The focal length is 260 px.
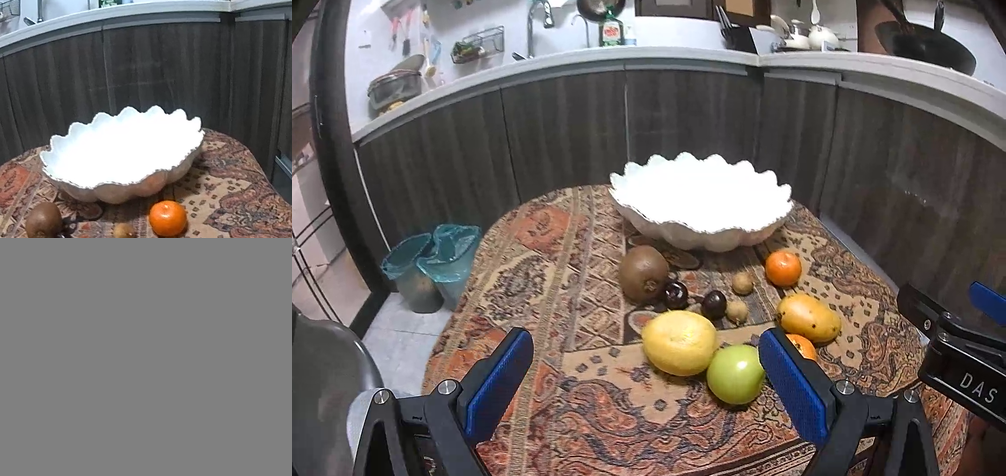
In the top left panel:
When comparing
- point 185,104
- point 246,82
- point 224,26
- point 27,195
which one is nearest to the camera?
point 27,195

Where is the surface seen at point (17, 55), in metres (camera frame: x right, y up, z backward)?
(-0.492, 0.259, -0.869)

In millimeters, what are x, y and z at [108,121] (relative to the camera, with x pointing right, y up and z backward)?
(-81, -4, -557)

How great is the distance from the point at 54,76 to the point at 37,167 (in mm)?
462

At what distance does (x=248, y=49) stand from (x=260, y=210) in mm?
536

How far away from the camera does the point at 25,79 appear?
0.898 m

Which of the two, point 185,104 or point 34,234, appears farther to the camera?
point 185,104

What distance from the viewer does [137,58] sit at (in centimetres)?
88.0

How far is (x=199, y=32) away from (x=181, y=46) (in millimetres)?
77

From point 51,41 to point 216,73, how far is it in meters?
0.603

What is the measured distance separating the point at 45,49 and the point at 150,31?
0.371 m

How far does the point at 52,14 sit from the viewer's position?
1318 millimetres

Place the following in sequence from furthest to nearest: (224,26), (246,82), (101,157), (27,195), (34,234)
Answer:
1. (224,26)
2. (246,82)
3. (101,157)
4. (27,195)
5. (34,234)

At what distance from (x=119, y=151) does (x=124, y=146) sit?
0.059 feet

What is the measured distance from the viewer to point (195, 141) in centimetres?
41.0

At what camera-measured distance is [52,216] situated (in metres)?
0.302

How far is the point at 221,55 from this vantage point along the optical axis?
0.870 m

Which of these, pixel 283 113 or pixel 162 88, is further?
pixel 162 88

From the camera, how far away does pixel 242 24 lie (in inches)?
28.69

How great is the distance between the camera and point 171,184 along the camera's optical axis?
1.290ft

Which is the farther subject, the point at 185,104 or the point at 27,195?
the point at 185,104

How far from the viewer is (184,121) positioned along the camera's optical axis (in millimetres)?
490

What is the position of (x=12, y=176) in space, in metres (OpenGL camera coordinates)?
(-0.301, -0.101, -0.503)
